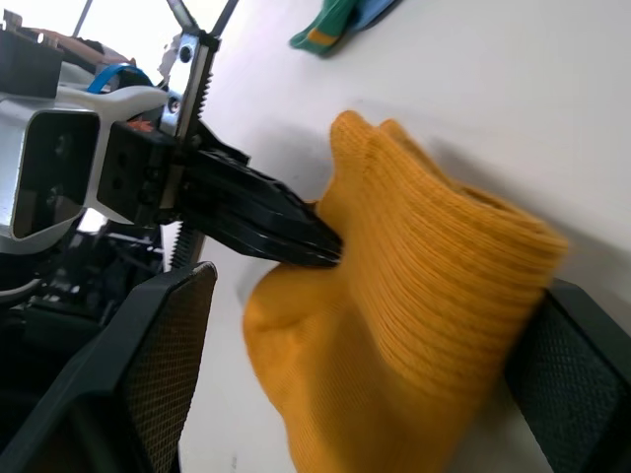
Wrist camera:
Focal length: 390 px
Could you work out the distance between pixel (380, 157) and pixel (146, 166) (centimeters)? Round it. Return JSON. -> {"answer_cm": 9}
How far from the camera would you say pixel (115, 199) is (centimeters)? Round it. Return JSON. -> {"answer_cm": 15}
depth from camera for pixel (380, 157)
(Unit: centimeters) Round it. Return JSON. -> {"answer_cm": 10}
What distance is there between pixel (399, 384) and pixel (307, 142) (centimeters)? Round it. Return JSON. -> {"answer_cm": 17}
